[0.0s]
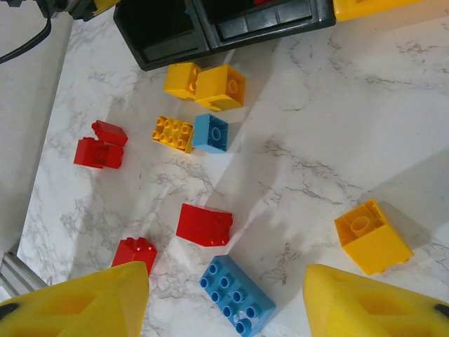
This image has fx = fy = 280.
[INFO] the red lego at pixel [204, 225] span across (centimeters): 3.2
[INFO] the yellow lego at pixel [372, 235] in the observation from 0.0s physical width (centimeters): 3.2
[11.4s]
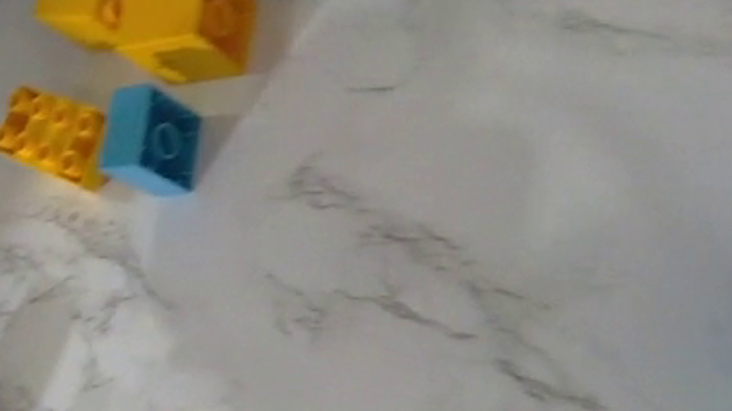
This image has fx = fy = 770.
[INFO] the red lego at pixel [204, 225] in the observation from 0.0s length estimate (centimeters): 4.9
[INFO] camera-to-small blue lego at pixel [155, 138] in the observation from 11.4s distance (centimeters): 27.8
